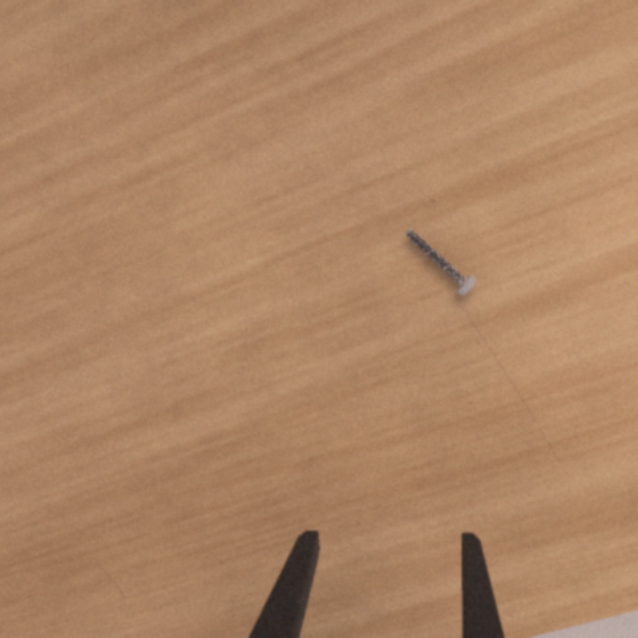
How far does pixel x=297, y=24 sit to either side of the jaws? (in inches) left: 1.4 inches
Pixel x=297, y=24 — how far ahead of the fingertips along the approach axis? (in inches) 4.9 inches
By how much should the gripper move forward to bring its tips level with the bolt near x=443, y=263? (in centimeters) 11.8 centimeters
